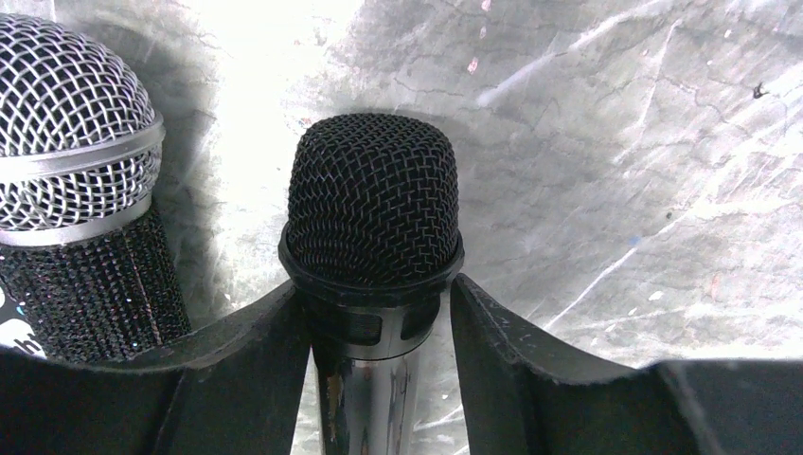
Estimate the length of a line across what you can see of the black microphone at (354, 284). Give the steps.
Real span ≈ 3.7 cm
Edges: (294, 284), (449, 284)
Span in pixels = 449 - 294 = 155 px
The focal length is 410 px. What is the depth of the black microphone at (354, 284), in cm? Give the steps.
Depth = focal length × real span / span in pixels = 410 × 3.7 / 155 = 9.8 cm
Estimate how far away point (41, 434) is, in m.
0.038
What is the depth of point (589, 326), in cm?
16.2
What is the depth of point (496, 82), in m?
0.120
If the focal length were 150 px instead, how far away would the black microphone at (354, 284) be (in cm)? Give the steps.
Depth = focal length × real span / span in pixels = 150 × 3.7 / 155 = 3.6 cm
